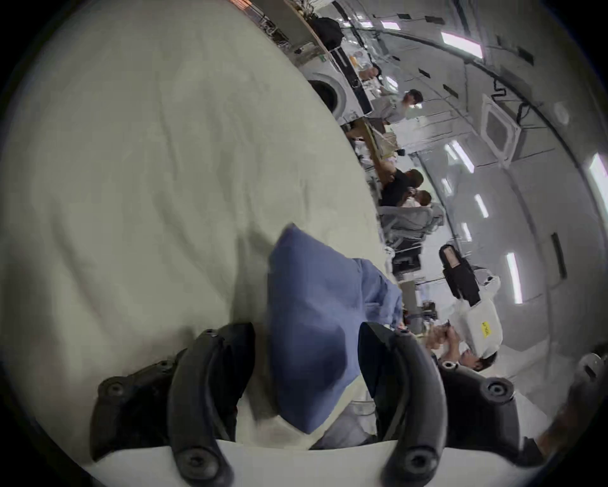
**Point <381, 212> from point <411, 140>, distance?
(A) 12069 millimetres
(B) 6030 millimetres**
(B)

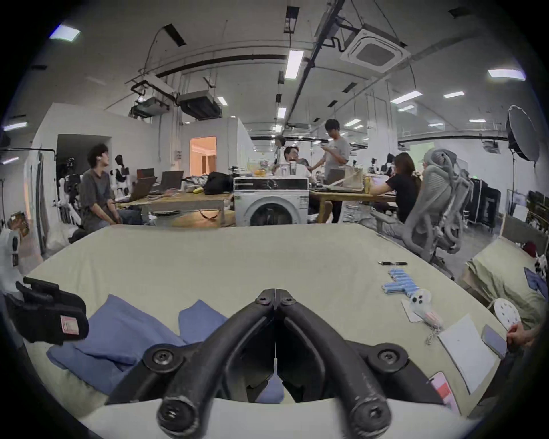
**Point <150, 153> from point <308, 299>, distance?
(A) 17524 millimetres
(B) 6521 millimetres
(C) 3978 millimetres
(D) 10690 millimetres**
(B)

